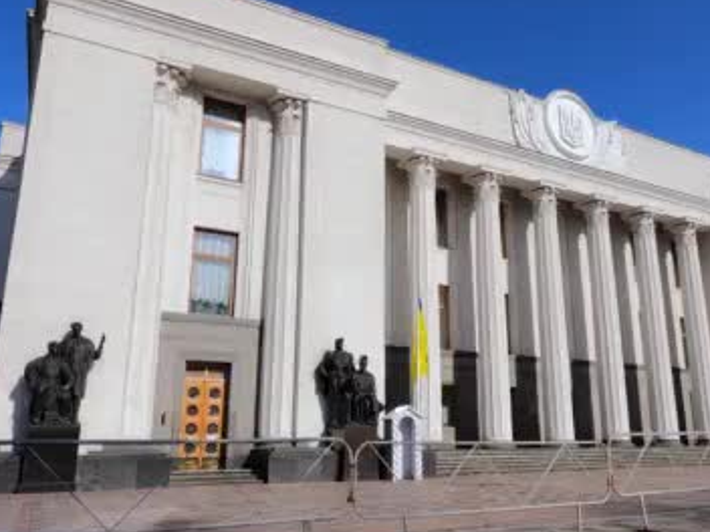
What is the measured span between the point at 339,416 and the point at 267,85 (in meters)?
9.83

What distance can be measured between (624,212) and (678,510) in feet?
65.1

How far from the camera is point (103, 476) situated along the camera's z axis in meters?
13.7

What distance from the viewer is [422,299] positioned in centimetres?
2069

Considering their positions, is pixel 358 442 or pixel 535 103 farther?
pixel 535 103

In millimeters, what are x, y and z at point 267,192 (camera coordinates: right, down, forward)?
(-2516, -2151, 18906)

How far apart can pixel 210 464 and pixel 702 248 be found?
25480mm

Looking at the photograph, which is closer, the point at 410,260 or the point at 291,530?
the point at 291,530

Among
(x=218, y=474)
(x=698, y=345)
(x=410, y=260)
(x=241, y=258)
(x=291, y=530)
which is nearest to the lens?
(x=291, y=530)

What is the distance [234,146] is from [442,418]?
11485mm

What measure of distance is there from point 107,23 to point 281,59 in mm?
4613

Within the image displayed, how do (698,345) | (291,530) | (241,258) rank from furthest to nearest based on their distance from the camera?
(698,345) → (241,258) → (291,530)

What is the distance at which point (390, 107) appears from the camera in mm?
22024

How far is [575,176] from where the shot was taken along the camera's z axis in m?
24.8

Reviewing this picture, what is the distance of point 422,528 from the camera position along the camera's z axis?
788 cm

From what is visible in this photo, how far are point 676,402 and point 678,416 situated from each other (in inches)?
26.9

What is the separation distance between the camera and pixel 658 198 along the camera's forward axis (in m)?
26.7

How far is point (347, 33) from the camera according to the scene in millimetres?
20662

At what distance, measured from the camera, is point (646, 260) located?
25846 mm

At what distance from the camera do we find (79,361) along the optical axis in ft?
47.9

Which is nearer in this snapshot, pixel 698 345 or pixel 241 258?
pixel 241 258

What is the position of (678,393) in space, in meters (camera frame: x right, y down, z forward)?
(14.49, 5.73, 26.37)

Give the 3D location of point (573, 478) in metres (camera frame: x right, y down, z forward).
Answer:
(5.41, 5.26, 14.77)
